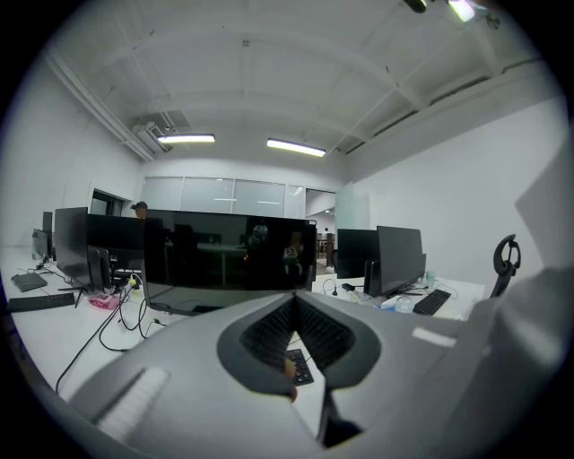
[request] From this vantage point, how far off is the spot at (202, 243)?
[reply] 38 centimetres
[request] Does the spot at (229, 268) sit beyond the 20 centimetres mark from the camera? True or false?
[reply] True
[request] Judging by depth only, is the spot at (250, 178) nearer to the viewer than the spot at (389, 185)? True or false?
[reply] False
[request] Report the depth value at the spot at (323, 230).
[reply] 344 centimetres
[request] Give the depth of the spot at (352, 115) relative to the camera.
[reply] 212 centimetres
[request] Determine the distance from the spot at (352, 115) to the spot at (323, 230).
[reply] 275 centimetres
[request] What's the length of the vector from the spot at (413, 220) to the spot at (229, 268)?
[reply] 252 centimetres
[request] Could you estimate how far the spot at (413, 220) is from the camera?
[reply] 168 centimetres
